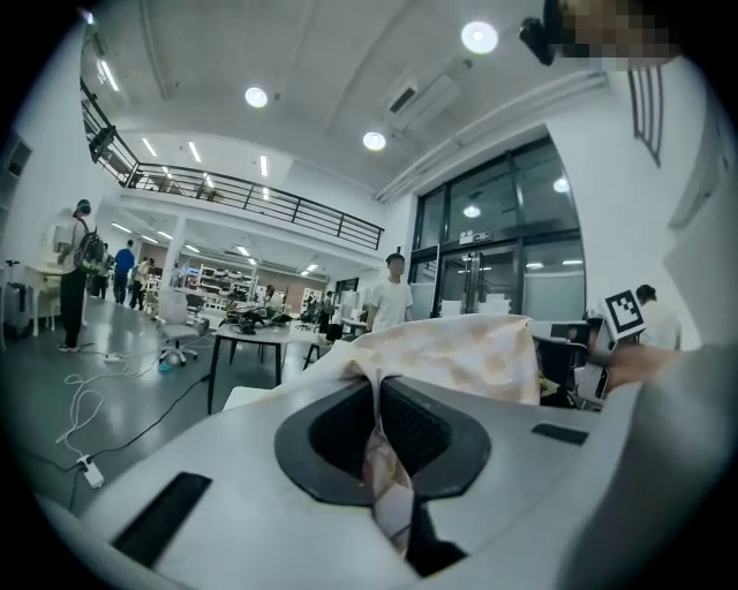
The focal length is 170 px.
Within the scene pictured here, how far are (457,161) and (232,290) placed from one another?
17.946ft

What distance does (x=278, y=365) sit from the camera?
4.222 feet

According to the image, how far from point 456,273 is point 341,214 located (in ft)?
10.01

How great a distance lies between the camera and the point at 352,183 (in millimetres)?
4283

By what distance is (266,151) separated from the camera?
316.0cm

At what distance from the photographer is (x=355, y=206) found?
4406 mm

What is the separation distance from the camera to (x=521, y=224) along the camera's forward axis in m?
1.94

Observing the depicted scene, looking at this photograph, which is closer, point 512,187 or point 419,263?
point 512,187

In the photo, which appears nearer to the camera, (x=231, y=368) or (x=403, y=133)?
(x=231, y=368)

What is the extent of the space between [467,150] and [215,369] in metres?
4.88

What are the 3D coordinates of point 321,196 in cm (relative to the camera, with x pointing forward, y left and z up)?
(397.3, 124.5, 245.4)

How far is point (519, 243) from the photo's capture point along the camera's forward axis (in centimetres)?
197.7

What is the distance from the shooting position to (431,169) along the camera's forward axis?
11.137 feet

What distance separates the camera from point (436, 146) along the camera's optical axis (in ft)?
9.46

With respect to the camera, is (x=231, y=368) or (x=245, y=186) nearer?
(x=231, y=368)

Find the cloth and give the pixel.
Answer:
[462,350]

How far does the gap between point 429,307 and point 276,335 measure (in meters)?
2.83

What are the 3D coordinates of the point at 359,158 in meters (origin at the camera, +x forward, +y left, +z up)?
(4.069, 0.310, 3.718)
